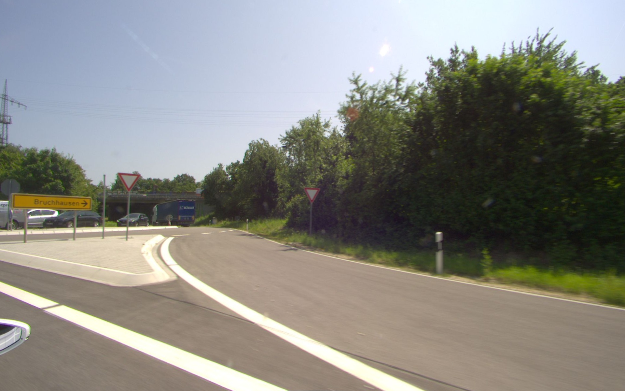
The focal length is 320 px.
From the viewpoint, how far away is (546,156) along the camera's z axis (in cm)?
1004

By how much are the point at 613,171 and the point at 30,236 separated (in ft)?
76.6

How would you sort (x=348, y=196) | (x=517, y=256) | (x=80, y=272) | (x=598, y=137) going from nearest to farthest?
(x=80, y=272) → (x=598, y=137) → (x=517, y=256) → (x=348, y=196)

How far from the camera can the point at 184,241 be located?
1482 cm

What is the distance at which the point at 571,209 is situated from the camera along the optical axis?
10344 millimetres

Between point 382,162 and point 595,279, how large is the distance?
35.8 feet

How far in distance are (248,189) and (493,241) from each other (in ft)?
113

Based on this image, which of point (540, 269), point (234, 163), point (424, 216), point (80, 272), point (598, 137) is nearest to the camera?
point (80, 272)

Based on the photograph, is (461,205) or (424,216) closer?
(461,205)

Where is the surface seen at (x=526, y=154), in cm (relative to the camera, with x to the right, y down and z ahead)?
(714, -151, 1070)

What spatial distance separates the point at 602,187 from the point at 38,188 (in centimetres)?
4549

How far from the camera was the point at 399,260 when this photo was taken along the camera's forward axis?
10.2 metres

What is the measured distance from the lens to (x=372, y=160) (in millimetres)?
16567

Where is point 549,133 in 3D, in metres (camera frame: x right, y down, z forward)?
(7.62, -2.10, 10.28)

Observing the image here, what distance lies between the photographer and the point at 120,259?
26.2 ft

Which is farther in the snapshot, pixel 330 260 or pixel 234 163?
pixel 234 163

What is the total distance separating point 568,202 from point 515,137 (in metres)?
2.67

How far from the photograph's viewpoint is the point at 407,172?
1484 centimetres

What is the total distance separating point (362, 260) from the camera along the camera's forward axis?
421 inches

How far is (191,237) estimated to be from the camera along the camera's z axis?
17370 millimetres

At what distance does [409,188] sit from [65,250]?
13.2 meters

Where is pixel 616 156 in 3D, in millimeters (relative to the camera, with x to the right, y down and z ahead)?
(8506, -1198, 8953)
